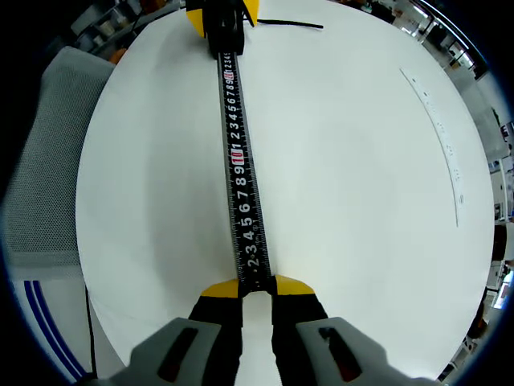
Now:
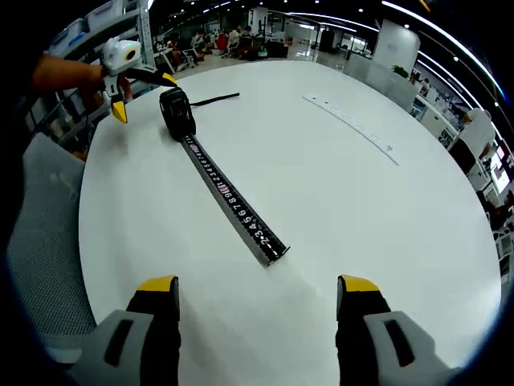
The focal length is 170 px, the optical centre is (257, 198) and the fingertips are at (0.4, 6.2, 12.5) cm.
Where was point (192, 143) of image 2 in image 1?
[229, 66]
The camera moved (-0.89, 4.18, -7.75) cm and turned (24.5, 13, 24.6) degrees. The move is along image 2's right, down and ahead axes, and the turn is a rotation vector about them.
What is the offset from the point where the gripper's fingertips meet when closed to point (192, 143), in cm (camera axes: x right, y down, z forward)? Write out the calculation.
Match in image 1: (229, 66)
Lens distortion: too large to triangulate
Depth by eye ≈ 25.4 cm
Right of the camera ≈ -10.7 cm
Down from the camera ≈ -9.0 cm
Offset = (right, down, depth) - fingertips = (-10.7, -9.0, 25.4) - (0.4, 6.2, 12.5) = (-11.1, -15.2, 12.9) cm
Between the fingers? no
